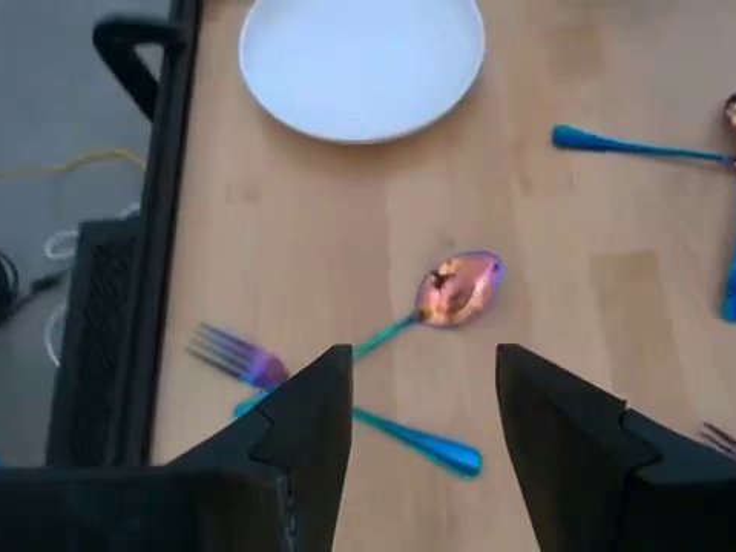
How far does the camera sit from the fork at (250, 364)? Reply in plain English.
Depth: 33.5 centimetres.
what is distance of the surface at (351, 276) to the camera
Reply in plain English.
It's about 35.5 centimetres away.
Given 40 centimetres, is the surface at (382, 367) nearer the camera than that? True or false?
True
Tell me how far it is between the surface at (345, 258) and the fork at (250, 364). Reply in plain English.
I'd say 9.8 centimetres.
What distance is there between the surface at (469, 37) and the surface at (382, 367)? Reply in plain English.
Just about 27.0 centimetres.
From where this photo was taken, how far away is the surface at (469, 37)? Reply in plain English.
39.5 centimetres, roughly.
